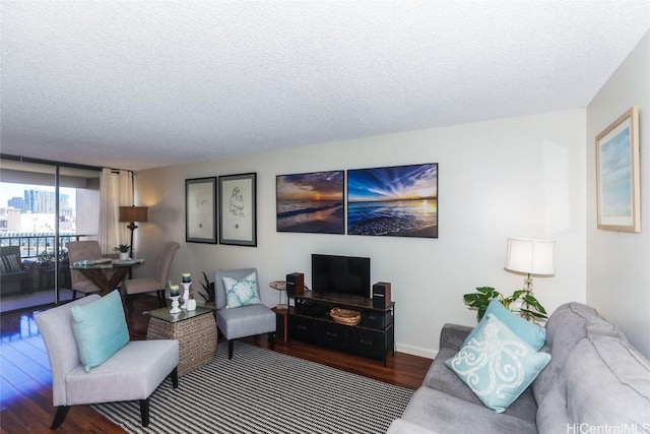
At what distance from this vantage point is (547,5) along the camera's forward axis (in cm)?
135

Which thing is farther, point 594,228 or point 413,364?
point 413,364

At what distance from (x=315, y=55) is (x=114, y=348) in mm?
2582

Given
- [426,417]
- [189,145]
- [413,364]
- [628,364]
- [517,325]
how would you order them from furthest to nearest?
[189,145], [413,364], [517,325], [426,417], [628,364]

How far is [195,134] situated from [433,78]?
258 centimetres

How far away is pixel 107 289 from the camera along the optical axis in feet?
15.5

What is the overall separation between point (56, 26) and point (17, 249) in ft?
16.6

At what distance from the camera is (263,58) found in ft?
5.86

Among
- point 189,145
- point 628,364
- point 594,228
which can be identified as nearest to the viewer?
point 628,364

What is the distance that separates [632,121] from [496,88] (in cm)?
81

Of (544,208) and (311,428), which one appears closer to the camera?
(311,428)

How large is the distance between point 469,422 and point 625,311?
1.18m

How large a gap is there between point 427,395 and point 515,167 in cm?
219

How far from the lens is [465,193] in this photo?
3.08 m

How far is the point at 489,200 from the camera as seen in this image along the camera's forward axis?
2.98 m

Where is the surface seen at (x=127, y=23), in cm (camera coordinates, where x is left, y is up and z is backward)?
(94, 92, -145)

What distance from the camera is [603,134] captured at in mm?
2143

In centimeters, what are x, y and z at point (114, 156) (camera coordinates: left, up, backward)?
(317, 92, -461)

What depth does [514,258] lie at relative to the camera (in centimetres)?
245

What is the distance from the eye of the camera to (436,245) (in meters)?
3.23

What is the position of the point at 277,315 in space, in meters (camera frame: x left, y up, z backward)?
(0.59, -1.22, -3.80)

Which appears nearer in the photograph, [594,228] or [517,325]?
[517,325]

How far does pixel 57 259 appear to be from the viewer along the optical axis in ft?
16.9
